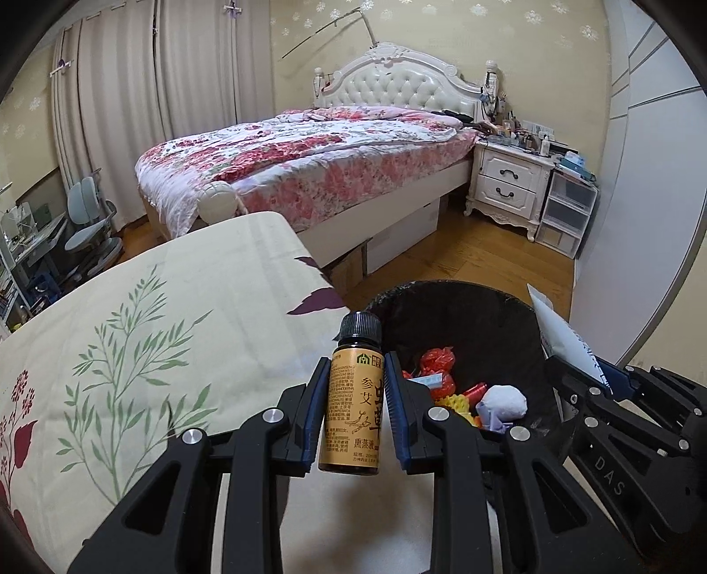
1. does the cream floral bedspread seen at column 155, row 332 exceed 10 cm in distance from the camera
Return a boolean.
True
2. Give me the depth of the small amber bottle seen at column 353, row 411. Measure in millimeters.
Close to 95 mm.
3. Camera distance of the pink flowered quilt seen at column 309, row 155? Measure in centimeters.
70.8 cm, roughly.
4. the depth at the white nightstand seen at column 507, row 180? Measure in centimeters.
140.3 cm from the camera.
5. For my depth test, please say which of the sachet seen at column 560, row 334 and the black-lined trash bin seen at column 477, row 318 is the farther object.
The black-lined trash bin is more distant.
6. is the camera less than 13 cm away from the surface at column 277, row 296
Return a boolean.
False
